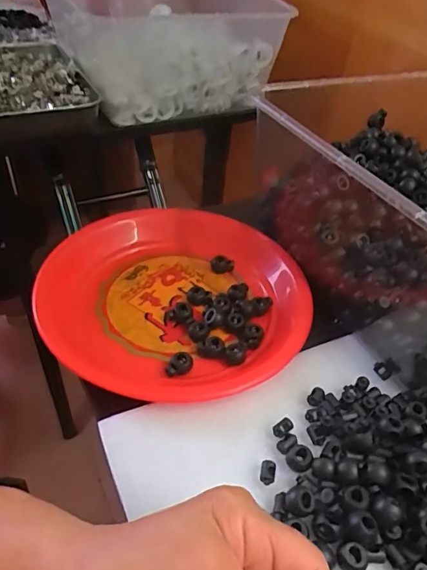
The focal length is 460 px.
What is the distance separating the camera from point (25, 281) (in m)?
1.088

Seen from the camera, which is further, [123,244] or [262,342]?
[123,244]

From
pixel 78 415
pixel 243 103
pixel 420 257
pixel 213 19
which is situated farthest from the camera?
pixel 78 415

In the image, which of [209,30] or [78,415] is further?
[78,415]

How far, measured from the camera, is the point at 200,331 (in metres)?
0.380

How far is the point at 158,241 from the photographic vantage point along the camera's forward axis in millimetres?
468

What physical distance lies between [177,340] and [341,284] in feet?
0.480

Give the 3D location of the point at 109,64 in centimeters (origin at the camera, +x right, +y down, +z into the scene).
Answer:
(-13.7, -29.2, 64.0)

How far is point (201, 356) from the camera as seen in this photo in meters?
0.371

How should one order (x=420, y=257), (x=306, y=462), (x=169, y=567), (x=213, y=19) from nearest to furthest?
(x=169, y=567), (x=306, y=462), (x=420, y=257), (x=213, y=19)

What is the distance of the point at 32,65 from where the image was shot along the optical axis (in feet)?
2.124

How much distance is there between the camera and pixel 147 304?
1.347 feet

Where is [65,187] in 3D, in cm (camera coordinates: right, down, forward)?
(-25.3, -16.6, 81.1)

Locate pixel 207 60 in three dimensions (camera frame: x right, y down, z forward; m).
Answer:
(-0.007, -0.314, 0.671)

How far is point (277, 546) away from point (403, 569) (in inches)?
4.16

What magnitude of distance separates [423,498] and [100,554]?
19.6cm

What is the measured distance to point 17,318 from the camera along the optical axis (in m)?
1.256

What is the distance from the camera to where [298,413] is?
1.080 feet

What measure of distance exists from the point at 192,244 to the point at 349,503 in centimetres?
28.2

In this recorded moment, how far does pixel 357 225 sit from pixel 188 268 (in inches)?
6.34

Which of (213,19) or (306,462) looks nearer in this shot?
(306,462)

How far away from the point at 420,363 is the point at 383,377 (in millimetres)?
33

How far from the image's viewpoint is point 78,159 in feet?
2.338
